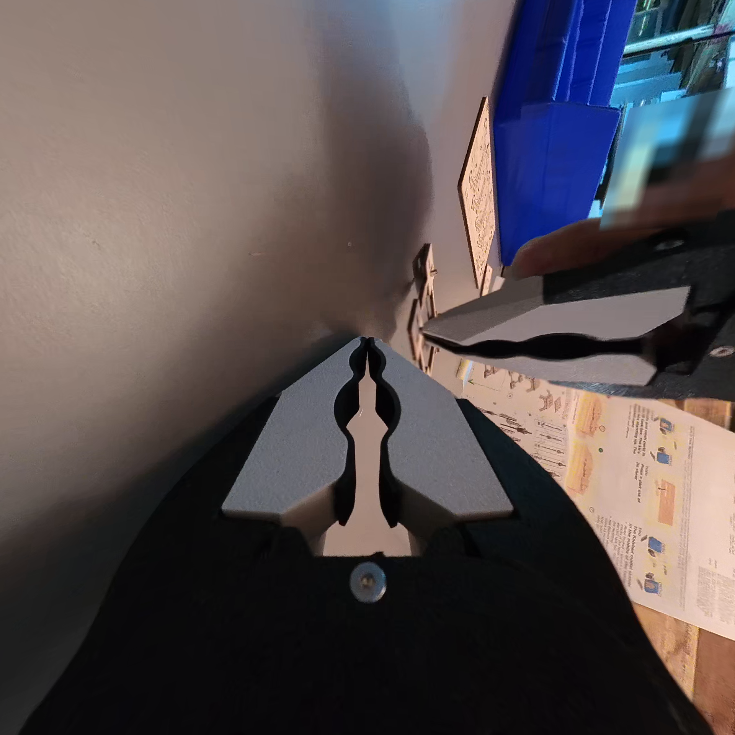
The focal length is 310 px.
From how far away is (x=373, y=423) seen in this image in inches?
7.40

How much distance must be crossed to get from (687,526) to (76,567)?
2.192 ft

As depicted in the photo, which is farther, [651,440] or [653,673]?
[651,440]

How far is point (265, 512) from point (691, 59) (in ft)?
24.993

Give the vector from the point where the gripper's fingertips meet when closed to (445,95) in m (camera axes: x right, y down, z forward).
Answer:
(0.048, -0.154, 0.038)

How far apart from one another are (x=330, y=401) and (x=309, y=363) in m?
0.035

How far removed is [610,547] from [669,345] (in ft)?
1.445

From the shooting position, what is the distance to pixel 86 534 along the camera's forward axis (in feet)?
0.220

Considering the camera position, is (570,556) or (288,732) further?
(570,556)

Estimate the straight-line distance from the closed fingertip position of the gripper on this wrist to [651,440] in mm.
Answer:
550

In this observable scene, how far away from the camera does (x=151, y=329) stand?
7.1cm

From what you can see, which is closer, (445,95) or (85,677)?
(85,677)

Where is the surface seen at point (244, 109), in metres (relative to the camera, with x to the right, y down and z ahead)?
(-0.032, -0.067, 0.081)

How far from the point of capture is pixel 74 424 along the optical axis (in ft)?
0.204

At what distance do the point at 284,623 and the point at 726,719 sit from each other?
7081 millimetres

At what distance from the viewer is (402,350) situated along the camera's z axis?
208 mm

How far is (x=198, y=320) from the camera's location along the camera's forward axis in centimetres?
8.1

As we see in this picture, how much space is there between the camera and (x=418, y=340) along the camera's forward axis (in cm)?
22.0

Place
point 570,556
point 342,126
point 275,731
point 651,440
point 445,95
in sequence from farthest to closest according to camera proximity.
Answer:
point 651,440 > point 445,95 > point 342,126 > point 570,556 > point 275,731

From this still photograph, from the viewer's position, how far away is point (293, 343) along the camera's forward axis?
113mm

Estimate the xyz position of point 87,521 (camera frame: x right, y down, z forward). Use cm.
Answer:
(-6.1, 3.3, 6.7)

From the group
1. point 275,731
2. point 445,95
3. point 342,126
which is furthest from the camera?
point 445,95

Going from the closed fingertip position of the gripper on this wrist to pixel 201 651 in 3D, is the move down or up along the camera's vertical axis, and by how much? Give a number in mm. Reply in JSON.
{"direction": "down", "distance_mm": 53}

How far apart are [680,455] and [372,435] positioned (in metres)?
0.555

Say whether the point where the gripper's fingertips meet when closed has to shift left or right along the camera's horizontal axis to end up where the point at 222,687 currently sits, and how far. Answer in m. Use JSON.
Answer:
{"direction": "left", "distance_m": 0.019}

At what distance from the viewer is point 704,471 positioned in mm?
467

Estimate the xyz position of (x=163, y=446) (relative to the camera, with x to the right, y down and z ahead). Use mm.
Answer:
(-52, 20, 79)
